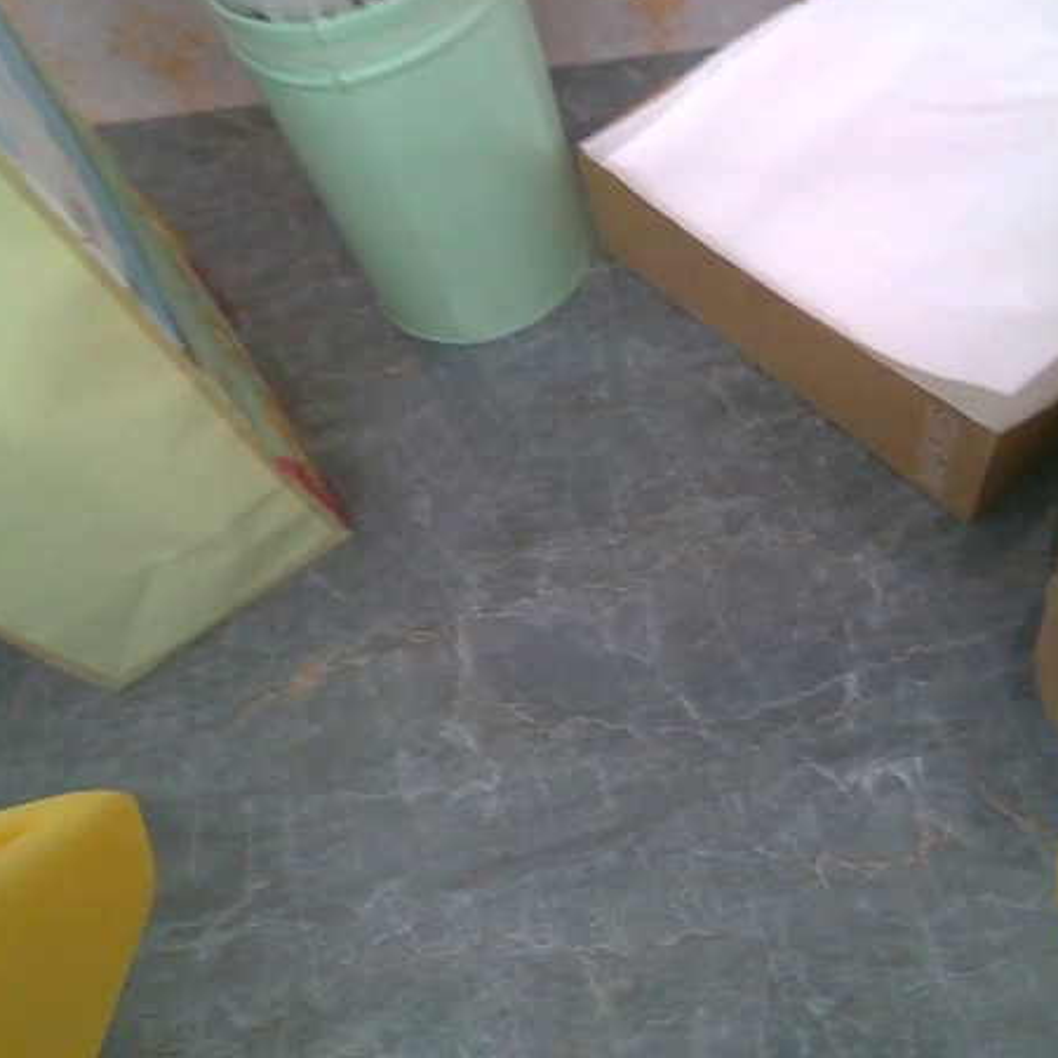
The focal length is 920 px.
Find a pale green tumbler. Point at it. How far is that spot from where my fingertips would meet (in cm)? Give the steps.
Where the fingertips would meet: pixel (603, 831), depth ≈ 9.3 cm
Pale green tumbler: pixel (438, 153), depth ≈ 32.3 cm
Ahead = object depth - fingertip depth = 32.3 - 9.3 = 23.0 cm
Right of the fingertips ≈ -5.7 cm
Down from the fingertips ≈ -15.2 cm
Straight-line distance = √(ahead² + right² + down²) = √(23.0² + (-5.7)² + (-15.2)²) = 28.2 cm
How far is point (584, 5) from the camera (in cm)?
47.1
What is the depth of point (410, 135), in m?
0.313
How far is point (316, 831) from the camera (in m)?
0.313
